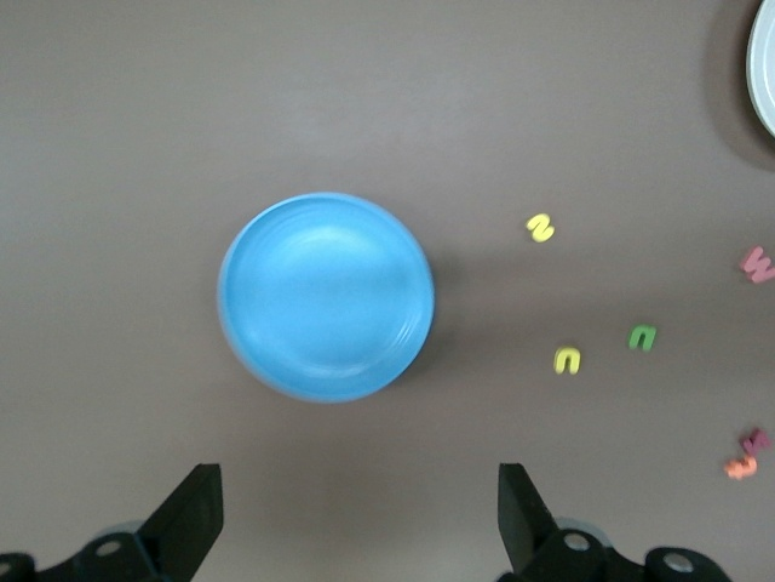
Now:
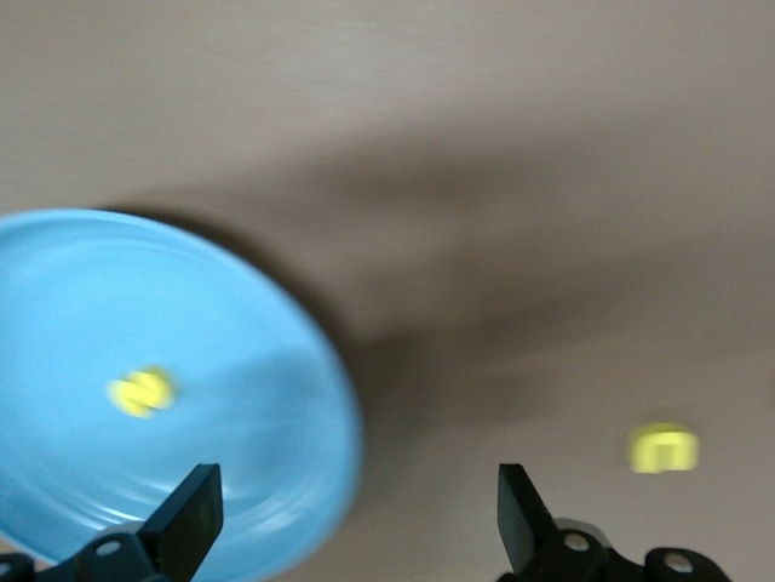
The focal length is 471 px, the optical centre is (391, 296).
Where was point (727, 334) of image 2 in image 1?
[594, 304]
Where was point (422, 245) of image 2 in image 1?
[467, 238]
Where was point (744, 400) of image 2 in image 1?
[600, 340]
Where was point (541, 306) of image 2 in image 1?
[515, 276]
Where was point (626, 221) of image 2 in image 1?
[555, 243]
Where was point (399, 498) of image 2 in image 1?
[429, 369]
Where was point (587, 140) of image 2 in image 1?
[542, 206]
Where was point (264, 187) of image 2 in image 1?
[407, 200]
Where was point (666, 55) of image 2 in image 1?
[575, 180]
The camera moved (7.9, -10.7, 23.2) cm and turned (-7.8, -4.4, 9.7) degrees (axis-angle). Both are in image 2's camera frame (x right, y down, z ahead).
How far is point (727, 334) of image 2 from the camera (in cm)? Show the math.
Match in image 1: (594, 304)
Lens distortion: small
With the camera's turn undone = (594, 304) rotated by (7.8, 4.4, -9.7) degrees = (634, 200)
Shift in y = 200 - 334 = -134 px
Pixels from centre = 200 - 296 = -96 px
Depth = (focal length × move down - pixels from centre × move ahead) / shift = (471 × (-10.7) - (-96) × 23.2) / (-134) = (-5039.7 - (-2227.2)) / (-134) = -2812.5 / (-134) = 21.0 cm
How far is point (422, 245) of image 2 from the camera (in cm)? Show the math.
Match in image 1: (467, 238)
Lens distortion: small
With the camera's turn undone = (467, 238) rotated by (7.8, 4.4, -9.7) degrees = (490, 154)
Shift in y = 154 - 245 = -91 px
Pixels from centre = 154 - 296 = -142 px
Depth = (focal length × move down - pixels from centre × move ahead) / shift = (471 × (-10.7) - (-142) × 23.2) / (-91) = (-5039.7 - (-3294.4)) / (-91) = -1745.3 / (-91) = 19.2 cm
